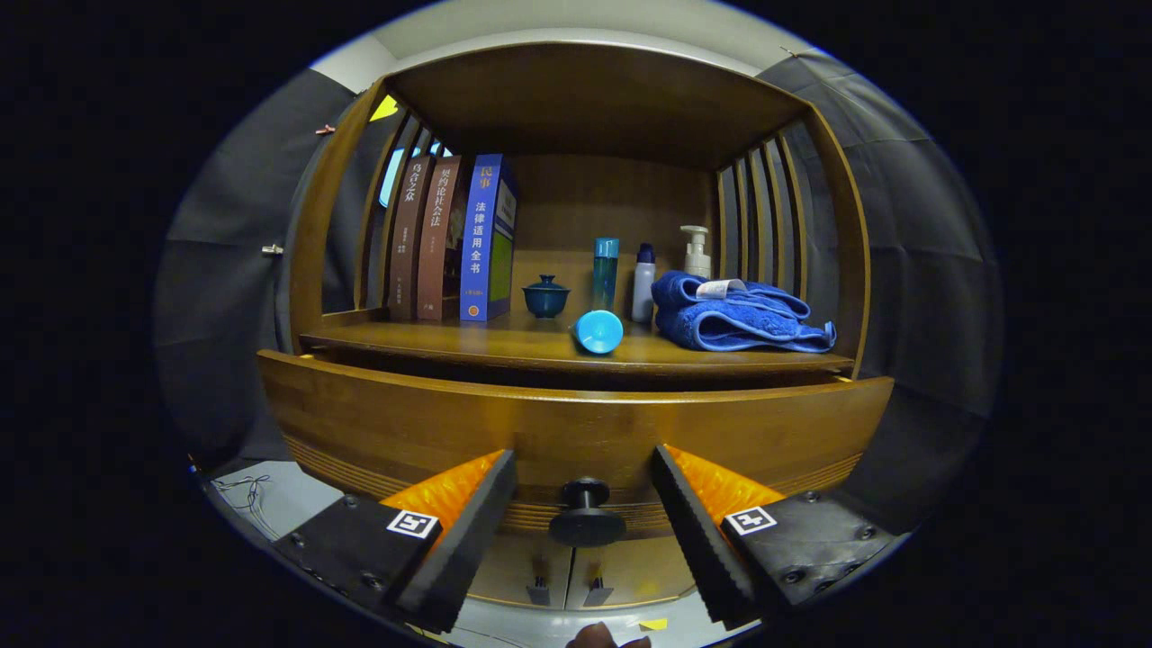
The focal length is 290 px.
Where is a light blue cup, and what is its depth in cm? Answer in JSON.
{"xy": [598, 331], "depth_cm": 21.8}
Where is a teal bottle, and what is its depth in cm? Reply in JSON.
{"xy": [606, 271], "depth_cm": 42.8}
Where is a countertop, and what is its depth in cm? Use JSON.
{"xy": [504, 346], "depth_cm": 21.8}
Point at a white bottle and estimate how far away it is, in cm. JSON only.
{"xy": [643, 284], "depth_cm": 43.3}
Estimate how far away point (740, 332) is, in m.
0.243
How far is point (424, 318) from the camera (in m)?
0.351
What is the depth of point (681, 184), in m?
0.496
